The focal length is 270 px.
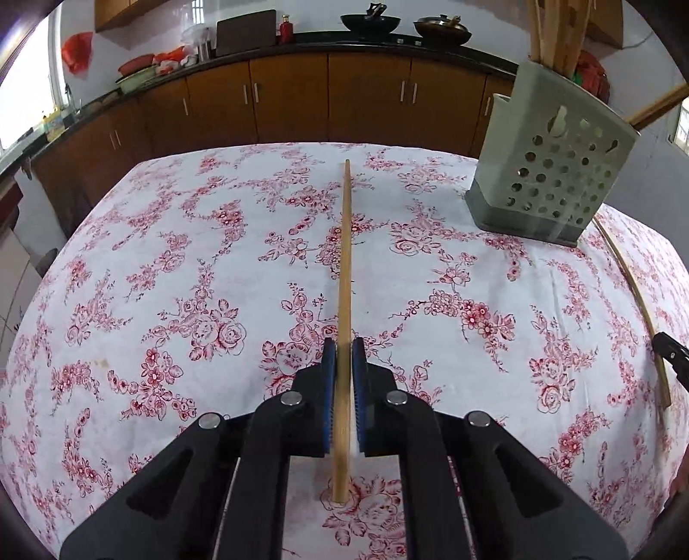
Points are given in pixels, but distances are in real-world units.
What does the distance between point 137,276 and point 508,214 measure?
0.293 meters

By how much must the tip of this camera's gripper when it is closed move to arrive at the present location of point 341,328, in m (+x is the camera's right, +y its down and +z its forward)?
(-0.001, -0.010, 0.001)

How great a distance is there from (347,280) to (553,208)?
18.4 centimetres

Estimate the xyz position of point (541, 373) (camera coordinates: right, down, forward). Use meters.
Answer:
(0.115, 0.054, 0.115)

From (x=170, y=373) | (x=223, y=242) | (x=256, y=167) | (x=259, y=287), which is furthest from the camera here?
(x=256, y=167)

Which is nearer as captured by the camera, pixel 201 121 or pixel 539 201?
pixel 539 201

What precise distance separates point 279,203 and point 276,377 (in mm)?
139

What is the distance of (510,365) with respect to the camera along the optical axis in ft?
0.396

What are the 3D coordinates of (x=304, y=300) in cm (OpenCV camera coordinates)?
(-2.2, 1.2, 14.8)

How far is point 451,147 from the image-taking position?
117.6 centimetres

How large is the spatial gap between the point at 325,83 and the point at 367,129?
1.023 feet

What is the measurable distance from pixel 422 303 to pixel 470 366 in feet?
0.150

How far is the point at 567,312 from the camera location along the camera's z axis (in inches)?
5.54

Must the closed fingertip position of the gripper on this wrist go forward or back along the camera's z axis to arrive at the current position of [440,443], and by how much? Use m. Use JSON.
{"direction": "back", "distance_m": 0.074}

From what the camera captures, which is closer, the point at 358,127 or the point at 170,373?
the point at 170,373

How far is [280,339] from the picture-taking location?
132 mm

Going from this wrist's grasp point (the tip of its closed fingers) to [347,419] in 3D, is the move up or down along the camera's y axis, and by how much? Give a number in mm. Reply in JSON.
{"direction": "down", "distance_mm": 26}

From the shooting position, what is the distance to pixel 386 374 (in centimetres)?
9.2

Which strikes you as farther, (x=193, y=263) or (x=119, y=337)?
(x=193, y=263)

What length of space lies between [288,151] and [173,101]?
138.7 centimetres

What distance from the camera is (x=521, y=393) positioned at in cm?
11.0

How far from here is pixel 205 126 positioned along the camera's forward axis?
111.8 cm

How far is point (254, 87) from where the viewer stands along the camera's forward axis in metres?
0.975

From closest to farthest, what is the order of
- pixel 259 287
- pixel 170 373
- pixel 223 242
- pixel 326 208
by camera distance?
pixel 170 373 → pixel 259 287 → pixel 223 242 → pixel 326 208

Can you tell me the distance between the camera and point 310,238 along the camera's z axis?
0.180 m

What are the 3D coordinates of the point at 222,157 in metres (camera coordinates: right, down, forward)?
(-0.141, -0.142, 0.263)

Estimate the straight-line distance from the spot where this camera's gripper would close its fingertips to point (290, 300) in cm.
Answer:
4.1
